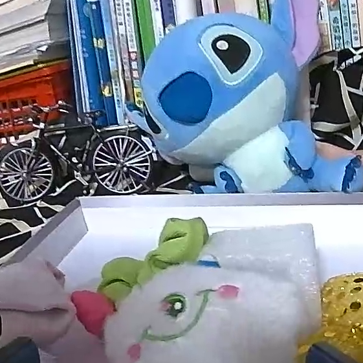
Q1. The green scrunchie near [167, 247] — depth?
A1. 26.2 centimetres.

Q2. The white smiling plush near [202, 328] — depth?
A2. 19.2 centimetres.

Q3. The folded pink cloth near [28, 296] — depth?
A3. 24.7 centimetres.

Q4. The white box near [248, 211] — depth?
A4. 37.7 centimetres.

